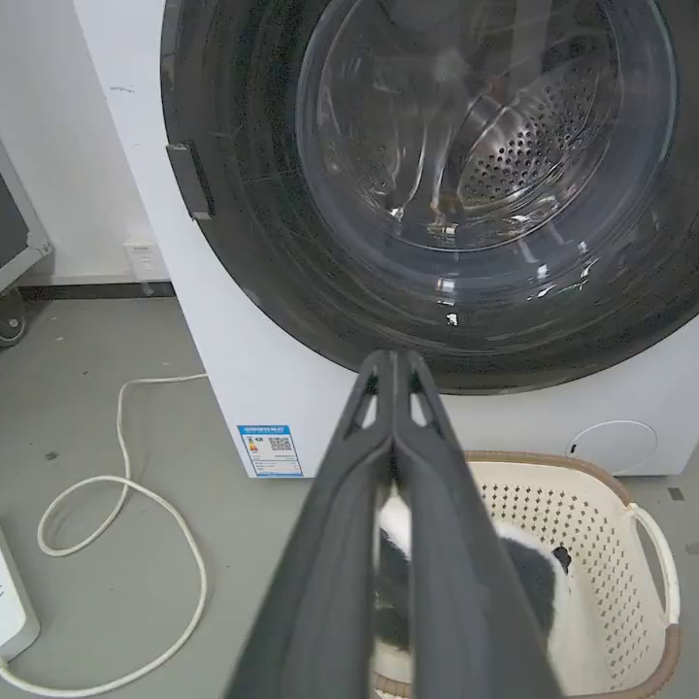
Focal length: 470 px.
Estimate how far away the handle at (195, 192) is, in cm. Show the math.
Physical span ≈ 6.0 cm
Edge pixels: (178, 144), (205, 219)
Span in pixels = sqrt((205 - 178)^2 + (219 - 144)^2) = 80 px
Distance from the camera = focal length * physical span / span in pixels = 470 * 6.0 / 80 = 35.2 cm
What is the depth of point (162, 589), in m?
0.584
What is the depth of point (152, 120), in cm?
37.7
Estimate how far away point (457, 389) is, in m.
0.495
